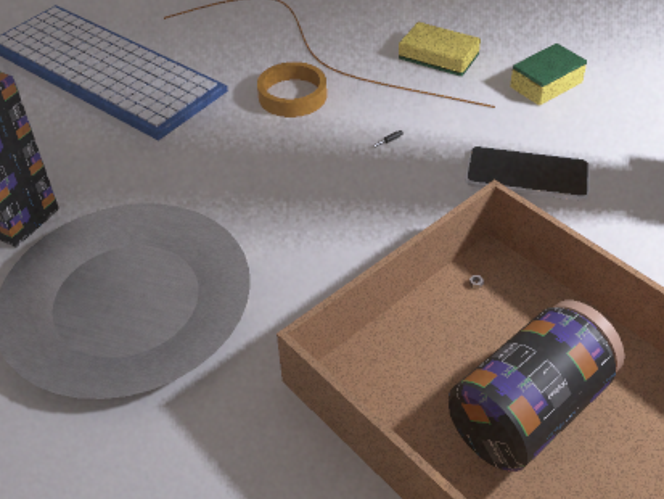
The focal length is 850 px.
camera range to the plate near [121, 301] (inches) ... 35.4
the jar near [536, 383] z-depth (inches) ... 28.1
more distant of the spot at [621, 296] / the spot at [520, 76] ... spot at [520, 76]
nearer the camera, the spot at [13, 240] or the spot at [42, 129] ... spot at [13, 240]
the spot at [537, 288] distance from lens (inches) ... 35.2
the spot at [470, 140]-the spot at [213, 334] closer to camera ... spot at [213, 334]
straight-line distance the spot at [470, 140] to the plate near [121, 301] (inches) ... 18.5
